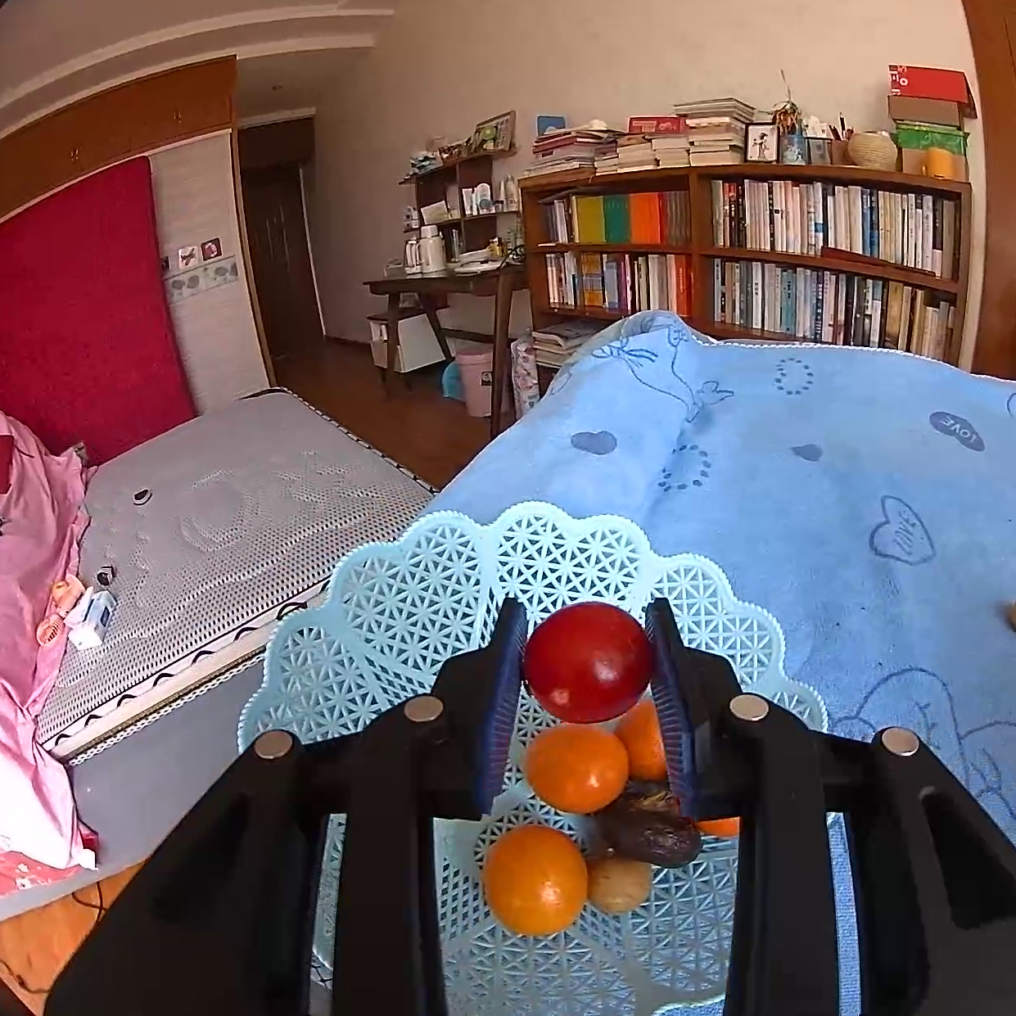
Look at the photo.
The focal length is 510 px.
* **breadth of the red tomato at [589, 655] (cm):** 2.8
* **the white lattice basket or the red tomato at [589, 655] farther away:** white lattice basket
